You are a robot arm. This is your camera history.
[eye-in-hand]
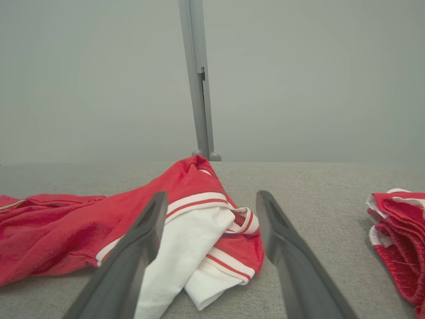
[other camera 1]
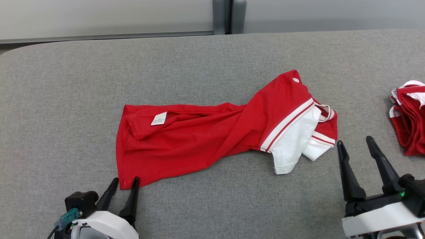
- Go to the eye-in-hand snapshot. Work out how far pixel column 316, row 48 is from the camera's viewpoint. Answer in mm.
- 569 millimeters
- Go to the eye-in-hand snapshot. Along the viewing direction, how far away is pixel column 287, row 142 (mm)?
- 696 millimeters
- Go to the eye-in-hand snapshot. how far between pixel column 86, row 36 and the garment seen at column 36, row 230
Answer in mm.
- 655 millimeters
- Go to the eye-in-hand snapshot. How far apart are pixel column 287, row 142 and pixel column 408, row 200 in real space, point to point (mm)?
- 496 millimeters
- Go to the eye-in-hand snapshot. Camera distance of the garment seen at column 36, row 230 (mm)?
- 215 millimeters
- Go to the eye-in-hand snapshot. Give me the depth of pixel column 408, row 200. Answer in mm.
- 211 millimeters
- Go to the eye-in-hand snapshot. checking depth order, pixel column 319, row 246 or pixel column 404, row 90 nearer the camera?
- Pixel column 319, row 246
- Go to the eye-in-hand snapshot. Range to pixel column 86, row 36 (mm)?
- 659 millimeters
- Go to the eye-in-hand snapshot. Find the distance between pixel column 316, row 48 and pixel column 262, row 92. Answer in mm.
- 167 millimeters
